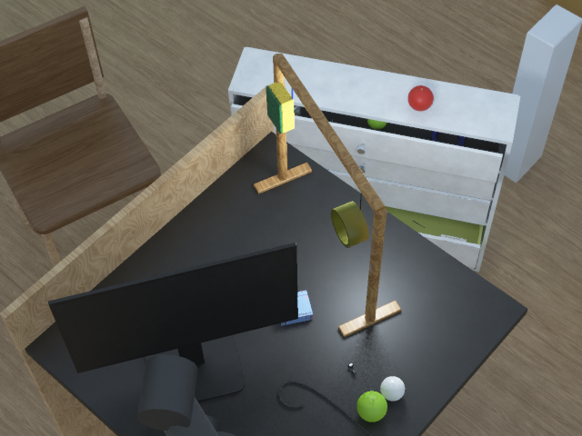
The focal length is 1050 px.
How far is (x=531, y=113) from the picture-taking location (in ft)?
11.585

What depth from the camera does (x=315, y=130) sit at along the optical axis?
3141 mm

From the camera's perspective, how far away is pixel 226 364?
2494 mm

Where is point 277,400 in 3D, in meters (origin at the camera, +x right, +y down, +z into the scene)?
(-0.031, 0.426, 2.452)

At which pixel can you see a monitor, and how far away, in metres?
(184, 316), 2.271 metres

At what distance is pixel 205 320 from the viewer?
7.574ft

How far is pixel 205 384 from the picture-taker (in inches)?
97.10

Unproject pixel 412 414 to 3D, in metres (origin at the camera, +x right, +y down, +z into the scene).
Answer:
(0.281, 0.455, 2.427)

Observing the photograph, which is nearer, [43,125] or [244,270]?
[244,270]

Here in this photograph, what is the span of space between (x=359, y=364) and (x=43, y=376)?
82.1 centimetres

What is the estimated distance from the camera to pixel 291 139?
3207 millimetres

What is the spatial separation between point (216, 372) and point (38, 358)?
434 mm

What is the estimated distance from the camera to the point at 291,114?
2478 millimetres

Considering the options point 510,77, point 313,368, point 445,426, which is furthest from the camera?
point 510,77

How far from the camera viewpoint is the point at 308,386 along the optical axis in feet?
8.084

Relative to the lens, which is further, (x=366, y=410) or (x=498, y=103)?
(x=498, y=103)

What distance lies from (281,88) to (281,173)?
0.358 m

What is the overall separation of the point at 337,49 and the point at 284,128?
1802mm
